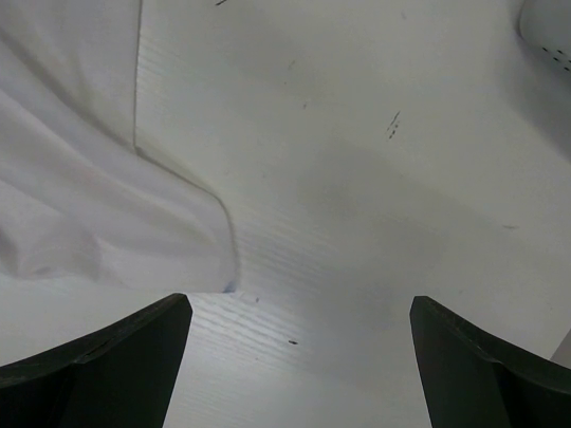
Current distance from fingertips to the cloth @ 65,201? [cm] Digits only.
15.5
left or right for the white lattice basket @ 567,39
right
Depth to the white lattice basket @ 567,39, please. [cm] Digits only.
21.0
